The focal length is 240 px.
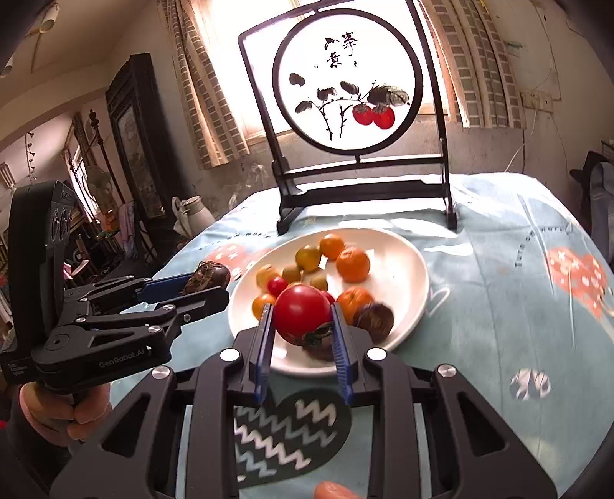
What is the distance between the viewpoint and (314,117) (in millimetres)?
418

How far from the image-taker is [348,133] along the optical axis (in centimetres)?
40.4

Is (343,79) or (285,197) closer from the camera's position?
(343,79)

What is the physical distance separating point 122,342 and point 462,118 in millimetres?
956

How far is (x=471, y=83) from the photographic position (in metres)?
0.482

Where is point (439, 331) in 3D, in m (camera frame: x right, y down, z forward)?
(0.143, 0.085, 0.211)

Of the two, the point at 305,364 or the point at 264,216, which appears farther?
the point at 264,216

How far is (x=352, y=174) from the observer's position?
42.33 inches

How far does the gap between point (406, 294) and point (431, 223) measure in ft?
0.620

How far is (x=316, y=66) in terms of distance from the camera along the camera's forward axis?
0.344 metres

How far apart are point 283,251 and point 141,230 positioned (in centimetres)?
194.8

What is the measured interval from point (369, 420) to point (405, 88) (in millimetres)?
445

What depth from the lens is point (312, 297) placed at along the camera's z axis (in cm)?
11.1

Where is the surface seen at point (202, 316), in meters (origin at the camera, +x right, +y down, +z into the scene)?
(-0.065, 0.042, 0.137)

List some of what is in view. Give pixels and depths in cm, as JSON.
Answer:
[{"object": "worktop", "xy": [499, 287], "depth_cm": 21.3}, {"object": "framed round screen", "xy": [347, 77], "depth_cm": 33.1}, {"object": "big red tomato", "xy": [302, 314], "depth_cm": 10.6}, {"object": "brown passion fruit", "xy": [374, 320], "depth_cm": 21.0}]

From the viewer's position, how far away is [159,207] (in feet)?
4.800

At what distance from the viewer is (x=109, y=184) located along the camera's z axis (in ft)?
5.177

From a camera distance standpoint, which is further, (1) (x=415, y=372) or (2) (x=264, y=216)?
(2) (x=264, y=216)
